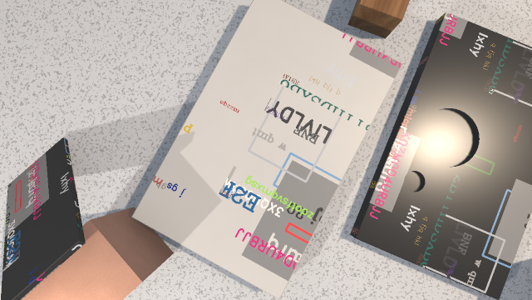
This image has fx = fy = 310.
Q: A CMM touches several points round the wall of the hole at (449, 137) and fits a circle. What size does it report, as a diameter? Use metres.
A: Around 0.050 m
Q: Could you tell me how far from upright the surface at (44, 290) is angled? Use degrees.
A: Around 90°
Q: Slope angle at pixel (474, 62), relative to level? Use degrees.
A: Around 0°
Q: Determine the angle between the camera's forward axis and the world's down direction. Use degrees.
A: Around 3°
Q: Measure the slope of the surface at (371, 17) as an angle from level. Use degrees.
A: Around 90°
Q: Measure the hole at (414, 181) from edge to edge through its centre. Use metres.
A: Around 0.018 m
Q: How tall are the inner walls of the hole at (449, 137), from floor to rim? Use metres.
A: Around 0.005 m
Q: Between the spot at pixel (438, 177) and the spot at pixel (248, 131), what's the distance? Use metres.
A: Around 0.164 m
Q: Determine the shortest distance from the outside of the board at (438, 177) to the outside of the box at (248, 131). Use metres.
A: Around 0.021 m
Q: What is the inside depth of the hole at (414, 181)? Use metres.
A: Around 0.004 m
